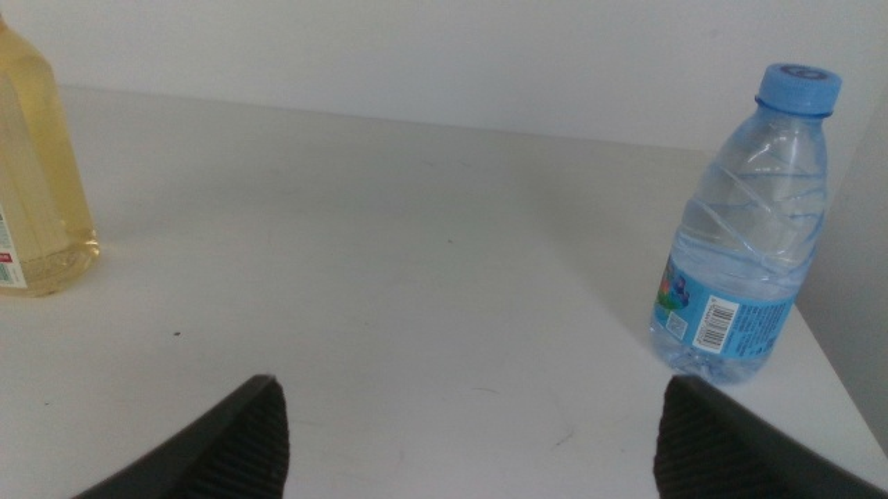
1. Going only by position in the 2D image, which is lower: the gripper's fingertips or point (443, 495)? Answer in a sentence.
Point (443, 495) is lower in the 2D image.
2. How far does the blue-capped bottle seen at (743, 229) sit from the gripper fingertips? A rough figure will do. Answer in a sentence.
The Euclidean distance from the gripper fingertips to the blue-capped bottle seen at (743, 229) is 229 mm.
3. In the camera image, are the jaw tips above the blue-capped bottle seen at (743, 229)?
No.
